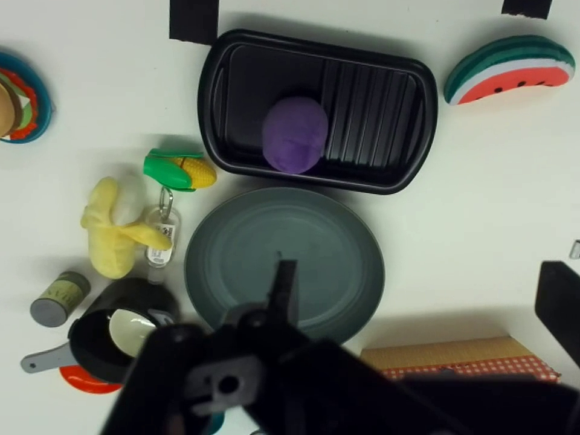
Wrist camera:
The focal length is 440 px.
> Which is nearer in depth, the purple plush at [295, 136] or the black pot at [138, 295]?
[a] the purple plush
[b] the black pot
[a]
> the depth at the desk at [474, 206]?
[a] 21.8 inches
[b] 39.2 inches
[a]
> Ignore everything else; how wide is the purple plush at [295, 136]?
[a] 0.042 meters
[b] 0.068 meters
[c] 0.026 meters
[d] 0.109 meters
[b]
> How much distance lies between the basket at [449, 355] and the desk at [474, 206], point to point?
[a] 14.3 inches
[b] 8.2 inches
[b]
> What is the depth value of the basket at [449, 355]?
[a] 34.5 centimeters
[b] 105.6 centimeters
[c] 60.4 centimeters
[c]
